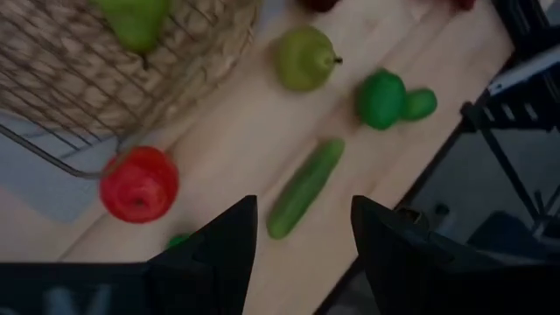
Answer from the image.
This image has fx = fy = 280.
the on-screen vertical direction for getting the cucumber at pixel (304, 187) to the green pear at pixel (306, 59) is up
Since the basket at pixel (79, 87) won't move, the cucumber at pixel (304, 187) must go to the left in the image to meet it.
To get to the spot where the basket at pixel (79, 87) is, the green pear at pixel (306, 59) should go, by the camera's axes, 0.250 m left, 0.038 m down and 0.028 m back.
